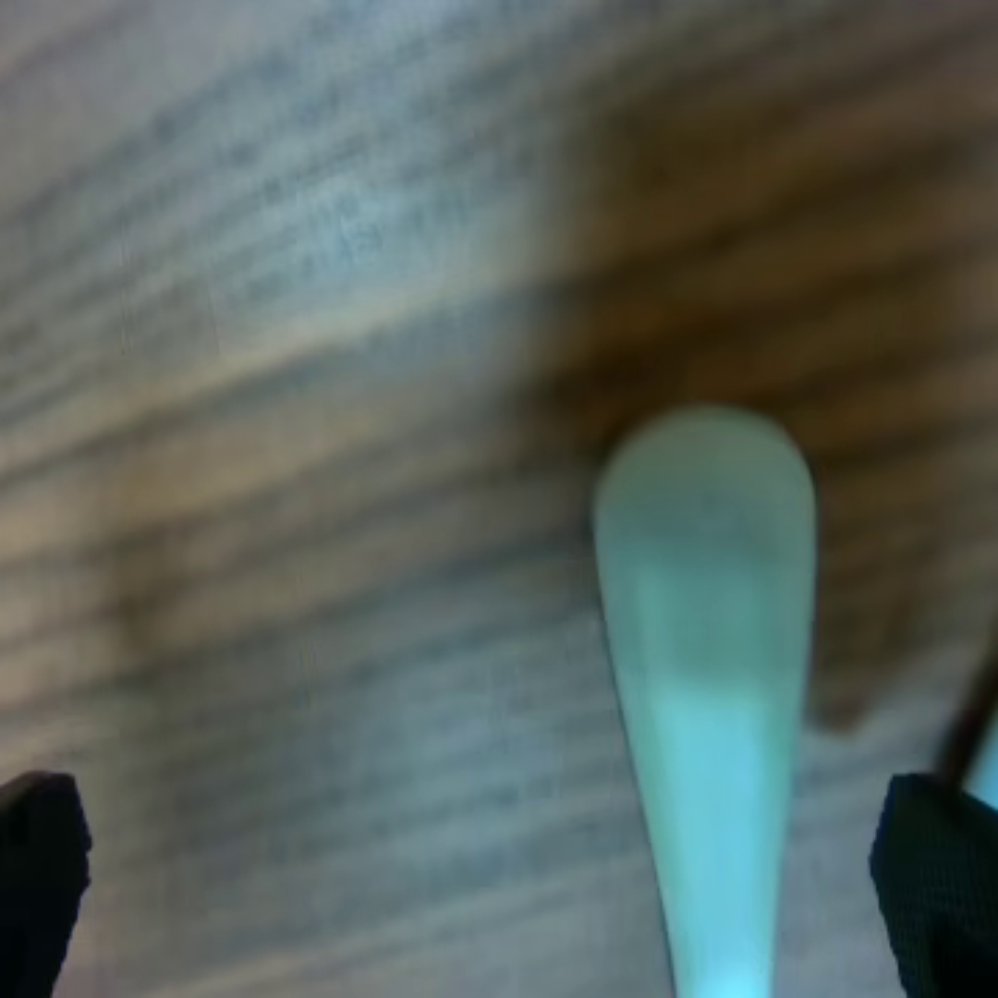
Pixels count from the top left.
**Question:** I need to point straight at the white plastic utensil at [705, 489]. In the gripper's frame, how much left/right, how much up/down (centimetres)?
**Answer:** 2.5 cm right and 3.3 cm up

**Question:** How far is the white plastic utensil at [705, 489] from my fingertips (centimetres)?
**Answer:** Roughly 4.3 cm

